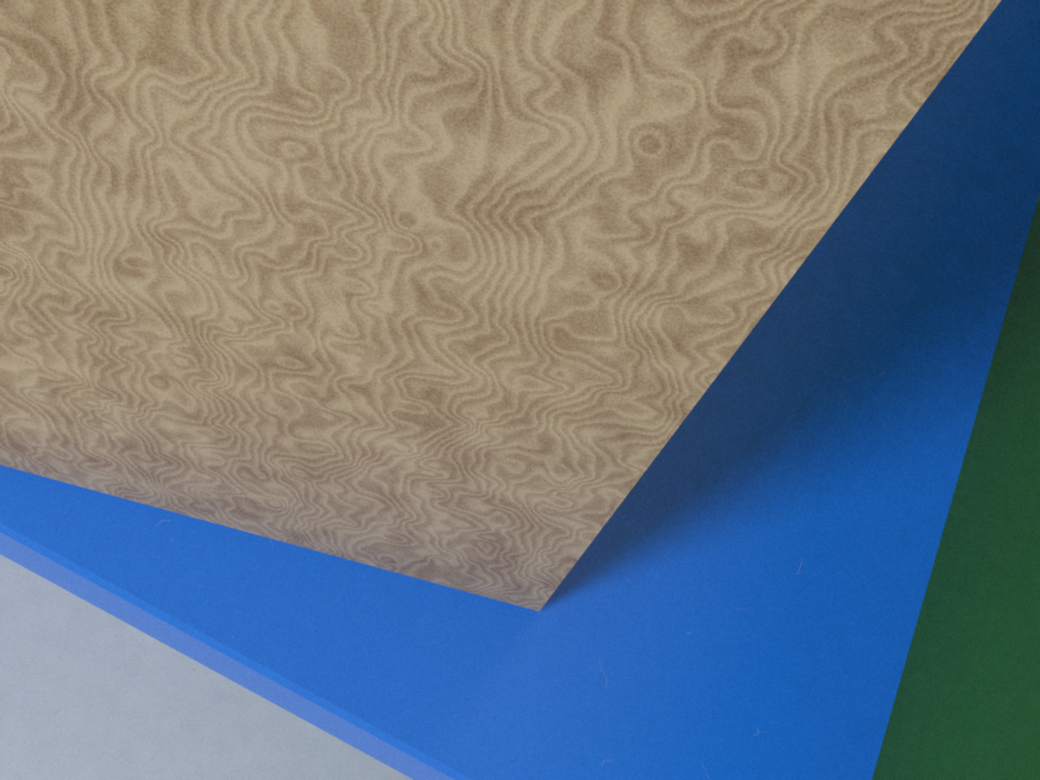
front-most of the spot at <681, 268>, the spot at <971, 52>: spot at <681, 268>
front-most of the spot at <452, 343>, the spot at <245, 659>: spot at <452, 343>
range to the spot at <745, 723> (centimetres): 39
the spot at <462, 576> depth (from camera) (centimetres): 38
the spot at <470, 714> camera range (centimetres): 37
